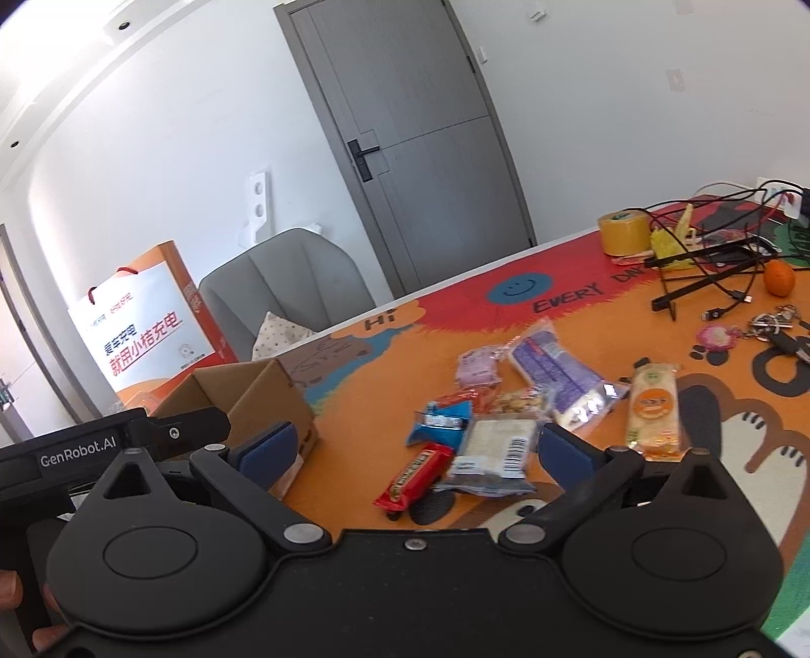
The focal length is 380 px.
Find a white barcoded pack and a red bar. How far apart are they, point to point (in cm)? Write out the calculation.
White barcoded pack: at (496, 446), depth ≈ 25.2 cm
Red bar: at (415, 474), depth ≈ 26.9 cm
Offset in the image plane ≈ 6.2 cm
Depth offset = 26.9 − 25.2 = 1.7 cm
Straight-line distance = √(offset in the image plane² + depth offset²) = √(6.2² + 1.7²) = 6.4 cm
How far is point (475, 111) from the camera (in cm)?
175.2
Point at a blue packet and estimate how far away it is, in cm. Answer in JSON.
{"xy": [441, 420], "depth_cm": 30.0}
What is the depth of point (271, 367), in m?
0.332
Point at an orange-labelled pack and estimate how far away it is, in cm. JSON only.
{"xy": [653, 405], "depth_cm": 22.6}
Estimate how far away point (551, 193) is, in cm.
158.4
